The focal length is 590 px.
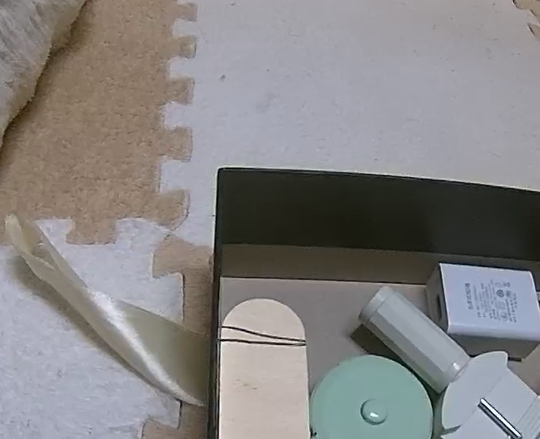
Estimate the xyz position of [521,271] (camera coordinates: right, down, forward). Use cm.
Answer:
(11.2, 1.9, 24.8)

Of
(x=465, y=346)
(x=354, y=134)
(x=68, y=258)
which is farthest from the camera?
(x=354, y=134)

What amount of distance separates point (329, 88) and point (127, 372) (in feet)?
0.699

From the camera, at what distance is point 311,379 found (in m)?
0.230

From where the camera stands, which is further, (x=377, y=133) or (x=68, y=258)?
(x=377, y=133)

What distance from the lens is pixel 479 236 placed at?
0.240 m

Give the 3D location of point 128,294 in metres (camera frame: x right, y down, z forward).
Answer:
(-0.061, 0.032, 0.250)

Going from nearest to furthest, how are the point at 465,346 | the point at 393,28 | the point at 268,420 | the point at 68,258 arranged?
the point at 268,420 < the point at 465,346 < the point at 68,258 < the point at 393,28

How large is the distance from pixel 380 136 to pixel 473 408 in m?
0.171

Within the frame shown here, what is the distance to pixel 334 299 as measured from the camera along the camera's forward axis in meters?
0.254

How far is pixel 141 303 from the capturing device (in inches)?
9.75

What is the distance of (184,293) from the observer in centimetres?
25.3

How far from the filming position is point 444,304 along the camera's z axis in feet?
0.773

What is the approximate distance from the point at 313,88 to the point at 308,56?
0.035 m

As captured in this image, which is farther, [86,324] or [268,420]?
[86,324]

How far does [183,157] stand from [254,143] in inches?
1.54

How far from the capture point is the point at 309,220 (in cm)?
23.3

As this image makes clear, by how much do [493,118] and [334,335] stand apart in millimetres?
199

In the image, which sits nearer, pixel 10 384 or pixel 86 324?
pixel 10 384

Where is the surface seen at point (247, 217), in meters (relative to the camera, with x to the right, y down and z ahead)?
(-0.009, -0.001, 0.231)

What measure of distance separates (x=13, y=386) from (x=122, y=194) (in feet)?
0.358

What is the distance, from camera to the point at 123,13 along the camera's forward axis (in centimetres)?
39.4

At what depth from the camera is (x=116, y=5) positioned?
402 mm
